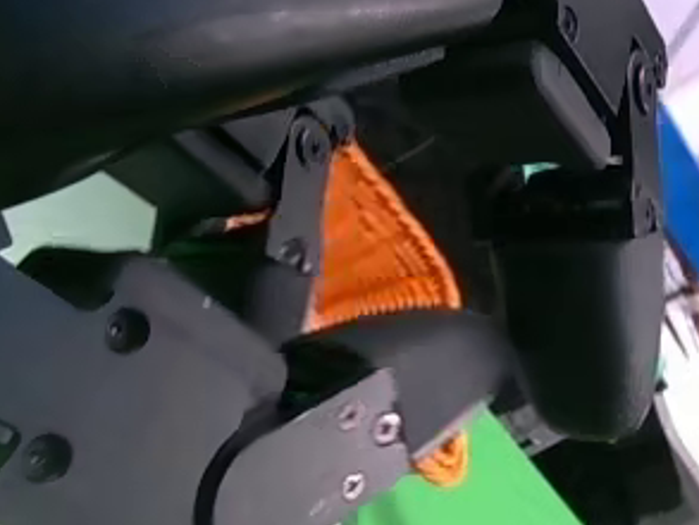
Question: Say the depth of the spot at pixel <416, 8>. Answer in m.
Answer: About 0.096 meters

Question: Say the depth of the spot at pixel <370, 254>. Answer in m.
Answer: About 0.566 meters

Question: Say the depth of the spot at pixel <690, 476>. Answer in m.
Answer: About 1.183 meters

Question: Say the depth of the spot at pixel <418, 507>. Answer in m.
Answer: About 0.567 meters

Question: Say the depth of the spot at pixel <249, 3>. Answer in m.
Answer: About 0.082 meters

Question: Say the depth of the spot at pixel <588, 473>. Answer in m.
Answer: About 1.595 meters

